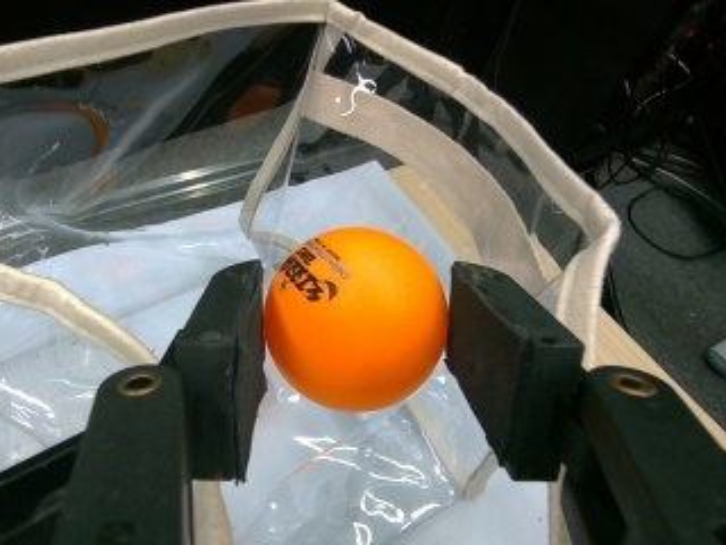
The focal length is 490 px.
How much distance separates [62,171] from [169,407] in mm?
190

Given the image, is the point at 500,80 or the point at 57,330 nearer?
the point at 57,330

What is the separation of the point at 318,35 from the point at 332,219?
0.18m

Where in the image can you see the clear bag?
(473, 148)

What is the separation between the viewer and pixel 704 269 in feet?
4.67

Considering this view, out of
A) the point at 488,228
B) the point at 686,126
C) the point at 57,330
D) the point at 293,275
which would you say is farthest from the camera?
the point at 686,126

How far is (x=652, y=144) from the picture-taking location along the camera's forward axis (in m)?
1.73

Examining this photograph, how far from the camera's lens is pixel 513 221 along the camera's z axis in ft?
0.68

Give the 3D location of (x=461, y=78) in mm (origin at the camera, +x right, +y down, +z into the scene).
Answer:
(43, -85, 221)

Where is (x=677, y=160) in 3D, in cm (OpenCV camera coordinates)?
(101.8, -36.7, 170.1)

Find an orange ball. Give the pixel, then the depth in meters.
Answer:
(355, 319), 0.085 meters

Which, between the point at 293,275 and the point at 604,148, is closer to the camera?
the point at 293,275

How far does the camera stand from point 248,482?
274mm

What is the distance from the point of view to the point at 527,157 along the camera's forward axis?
18.9 centimetres

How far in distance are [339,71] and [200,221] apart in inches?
6.95

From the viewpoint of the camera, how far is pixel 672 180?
1.63 metres

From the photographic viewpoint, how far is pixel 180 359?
69mm

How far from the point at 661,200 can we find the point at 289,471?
1.63 meters

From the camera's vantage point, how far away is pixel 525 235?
0.20m
